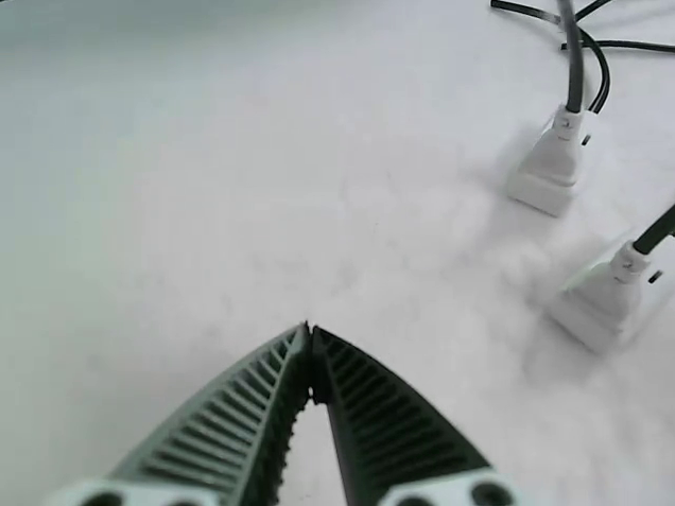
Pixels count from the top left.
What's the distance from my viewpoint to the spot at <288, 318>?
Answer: I'd estimate 22.3 cm.
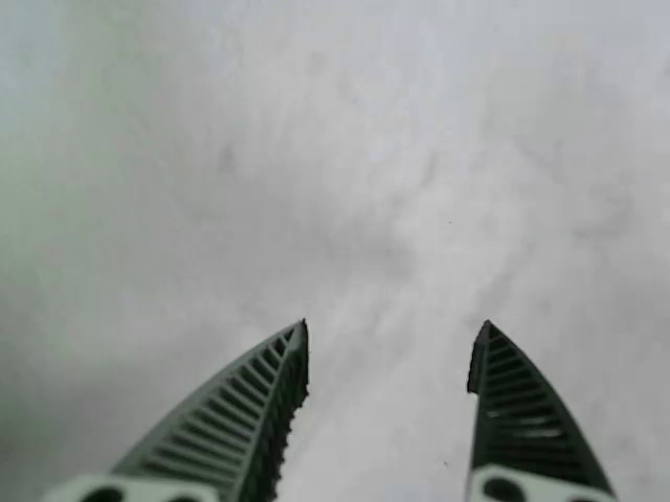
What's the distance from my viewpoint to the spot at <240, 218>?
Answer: I'd estimate 15.6 cm.
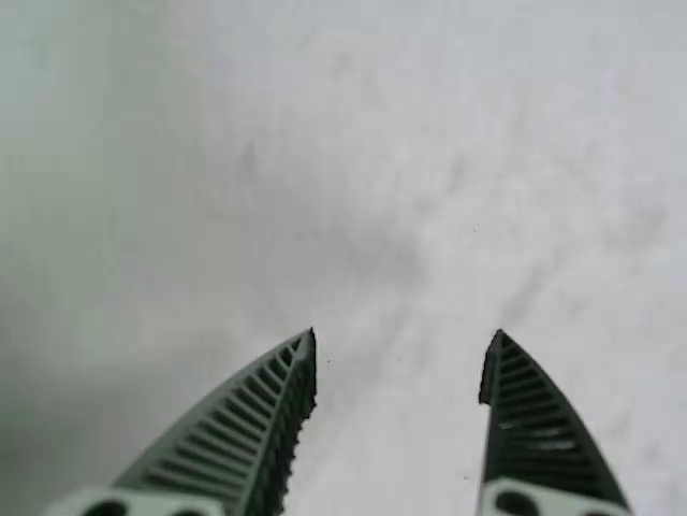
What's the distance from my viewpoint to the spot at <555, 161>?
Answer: I'd estimate 15.0 cm.
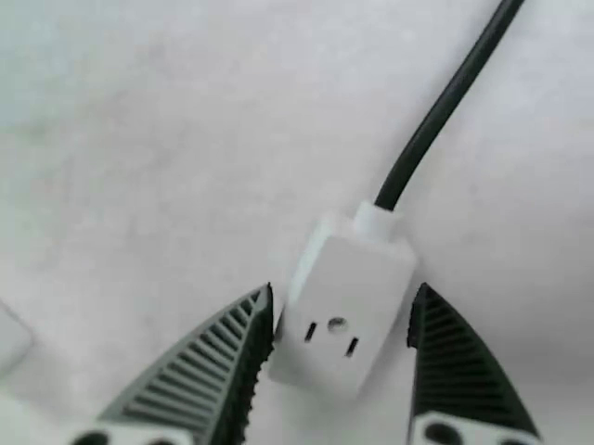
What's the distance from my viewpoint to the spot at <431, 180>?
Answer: I'd estimate 12.0 cm.
